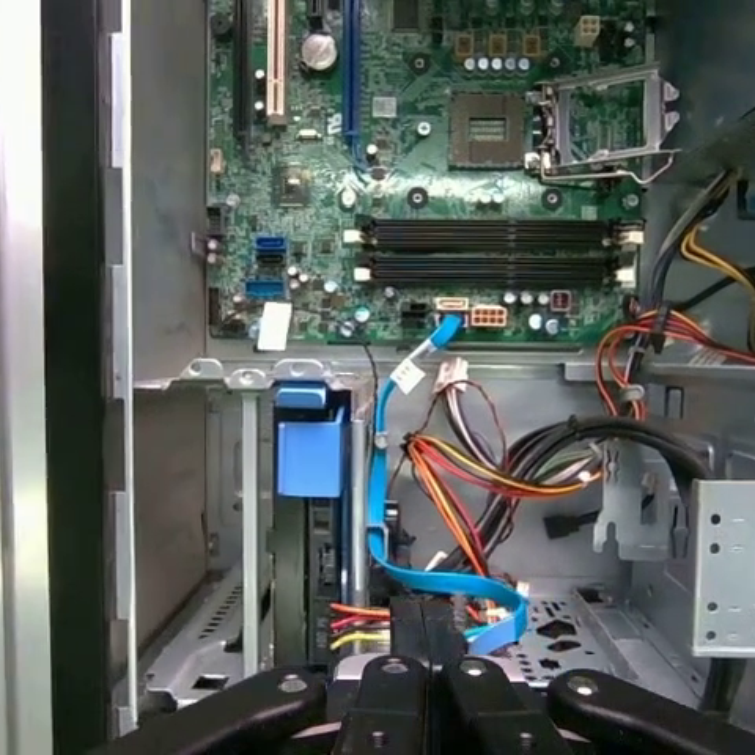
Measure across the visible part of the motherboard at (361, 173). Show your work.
Real size ~ 23.2 cm
Edges: (208, 173), (636, 173)
Size in pixels = 636 - 208 = 428 px
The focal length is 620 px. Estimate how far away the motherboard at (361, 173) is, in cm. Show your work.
Distance from the camera = focal length * real size / size in pixels = 620 * 23.2 / 428 = 33.6 cm
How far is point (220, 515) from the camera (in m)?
0.373
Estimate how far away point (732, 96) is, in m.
0.263
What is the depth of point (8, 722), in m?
0.392
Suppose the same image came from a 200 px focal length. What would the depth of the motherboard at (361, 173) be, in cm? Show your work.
Distance from the camera = focal length * real size / size in pixels = 200 * 23.2 / 428 = 10.8 cm
